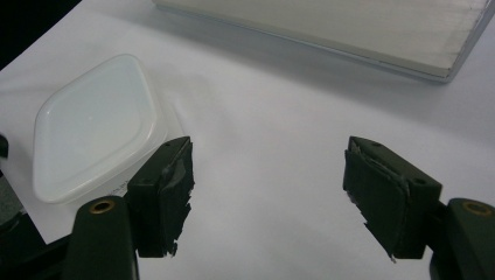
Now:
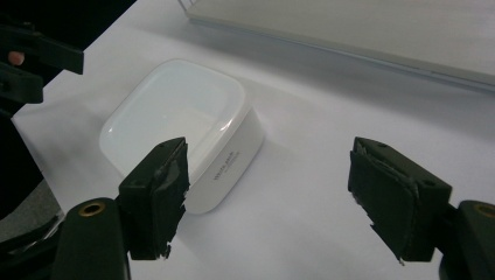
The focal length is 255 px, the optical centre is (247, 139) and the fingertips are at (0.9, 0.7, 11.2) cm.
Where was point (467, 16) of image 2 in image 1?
[411, 11]
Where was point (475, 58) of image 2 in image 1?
[416, 49]
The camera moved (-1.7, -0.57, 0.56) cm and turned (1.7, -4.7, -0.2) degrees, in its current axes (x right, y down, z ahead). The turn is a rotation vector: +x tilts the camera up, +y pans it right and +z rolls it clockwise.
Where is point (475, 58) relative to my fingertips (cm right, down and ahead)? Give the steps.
Same point in image 1: (416, 49)
Lens distortion: small
Without the rotation = (416, 49) rotated by (-1.7, 4.7, 0.2) degrees = (446, 53)
Disparity in x = 446 − 475 = -29 px
Pixels from centre = 446 − 247 = 199 px
Depth = (focal length × move right − pixels from centre × move ahead) ÷ disparity = (255 × (-1.7) − 199 × 0.56) ÷ (-29) = (-433.5 − 111.44) ÷ (-29) = -544.94 ÷ (-29) = 18.8 cm
Right of the camera ≈ 17.0 cm
Down from the camera ≈ -6.0 cm
From the fingertips = (right, down, depth) − fingertips = (17.0, -6.0, 18.8) − (0.9, 0.7, 11.2) = (16.1, -6.7, 7.6) cm
Between the fingers? no
